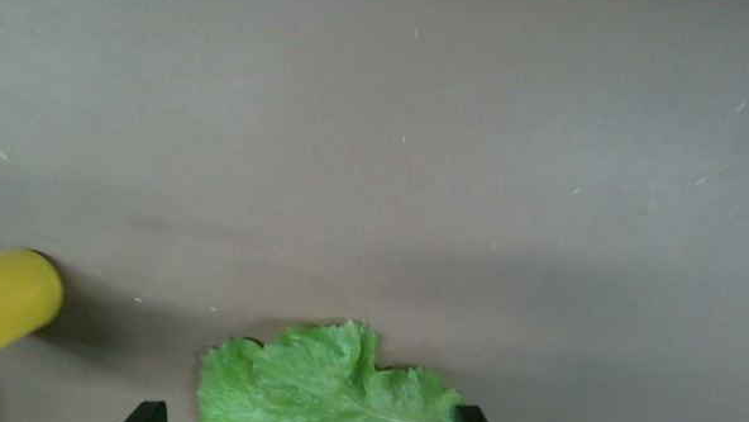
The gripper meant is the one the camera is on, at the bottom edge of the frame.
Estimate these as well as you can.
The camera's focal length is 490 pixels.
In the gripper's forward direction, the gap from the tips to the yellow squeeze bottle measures 69 millimeters.
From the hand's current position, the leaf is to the left.
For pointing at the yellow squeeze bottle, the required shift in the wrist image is up.
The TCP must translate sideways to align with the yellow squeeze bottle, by 151 millimeters left.
